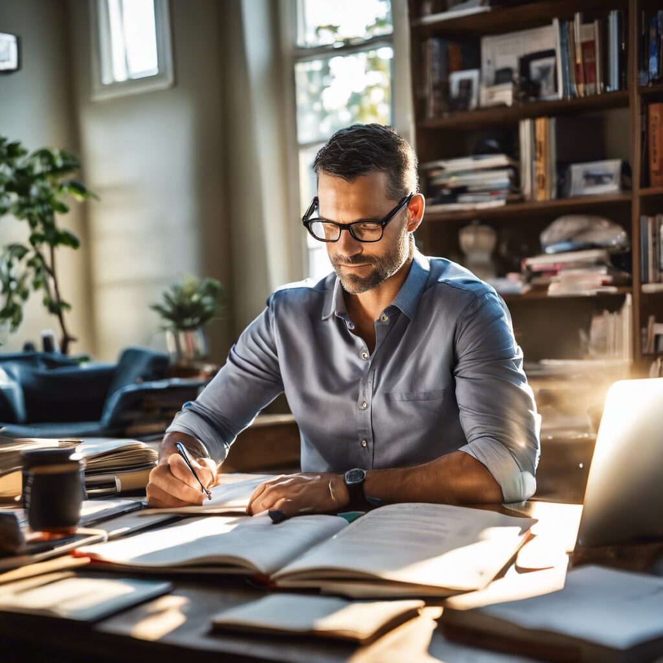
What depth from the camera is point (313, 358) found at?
181 cm

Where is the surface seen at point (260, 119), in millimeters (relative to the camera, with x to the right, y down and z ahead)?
(-432, -1292, 5051)

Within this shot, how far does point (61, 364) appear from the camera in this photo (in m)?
4.70

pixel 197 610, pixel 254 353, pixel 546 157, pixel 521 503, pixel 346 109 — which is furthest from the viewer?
pixel 346 109

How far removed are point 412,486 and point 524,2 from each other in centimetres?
276

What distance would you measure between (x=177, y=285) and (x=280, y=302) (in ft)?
10.6

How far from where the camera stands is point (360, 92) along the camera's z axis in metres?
4.79

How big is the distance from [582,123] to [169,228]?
287 centimetres

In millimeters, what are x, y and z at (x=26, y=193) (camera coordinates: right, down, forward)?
(-1792, -813, 4879)

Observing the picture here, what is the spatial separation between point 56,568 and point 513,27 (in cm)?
336

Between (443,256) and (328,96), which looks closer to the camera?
(443,256)

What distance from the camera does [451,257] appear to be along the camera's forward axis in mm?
3809

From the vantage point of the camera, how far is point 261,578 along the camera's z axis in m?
0.96

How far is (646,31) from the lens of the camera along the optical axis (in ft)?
10.5

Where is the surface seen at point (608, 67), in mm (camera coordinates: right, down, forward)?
(1110, -1061, 3326)

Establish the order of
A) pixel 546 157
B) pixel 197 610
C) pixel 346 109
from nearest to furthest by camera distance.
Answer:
pixel 197 610 < pixel 546 157 < pixel 346 109

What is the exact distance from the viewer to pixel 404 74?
4.52 meters

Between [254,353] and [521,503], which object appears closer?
[521,503]

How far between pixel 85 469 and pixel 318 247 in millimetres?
3700

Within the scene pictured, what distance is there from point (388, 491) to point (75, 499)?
497mm

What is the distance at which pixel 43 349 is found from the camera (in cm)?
532

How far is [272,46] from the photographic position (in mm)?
5059

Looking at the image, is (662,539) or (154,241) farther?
(154,241)
